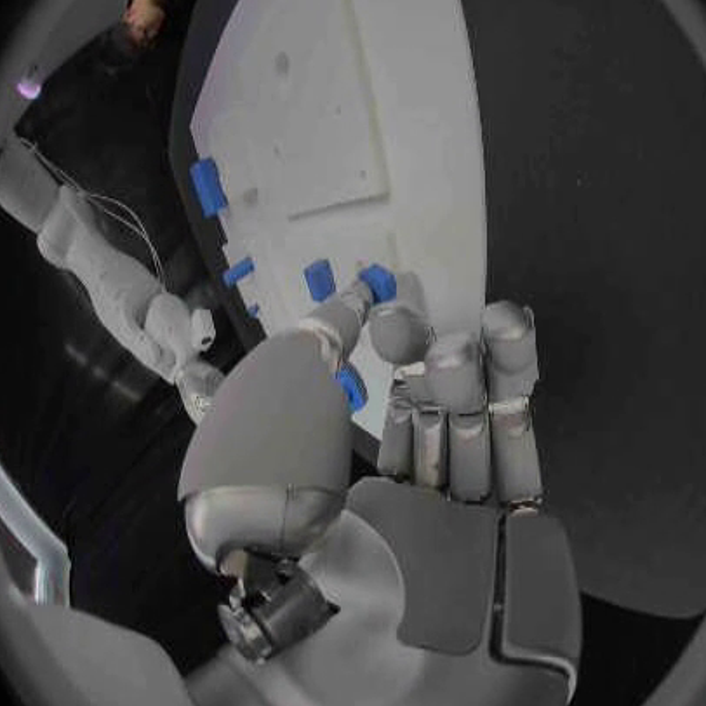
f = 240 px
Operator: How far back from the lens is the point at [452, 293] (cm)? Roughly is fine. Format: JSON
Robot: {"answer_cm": 12}
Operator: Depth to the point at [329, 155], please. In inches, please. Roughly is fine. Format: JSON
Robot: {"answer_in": 5}
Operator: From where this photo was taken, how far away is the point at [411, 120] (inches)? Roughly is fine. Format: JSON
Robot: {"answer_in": 4}
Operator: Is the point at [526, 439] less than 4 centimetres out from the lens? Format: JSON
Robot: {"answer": false}
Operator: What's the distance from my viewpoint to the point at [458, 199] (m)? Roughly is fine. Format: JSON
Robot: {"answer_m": 0.10}
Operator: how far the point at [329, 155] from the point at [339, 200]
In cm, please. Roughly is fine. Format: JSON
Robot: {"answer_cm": 2}
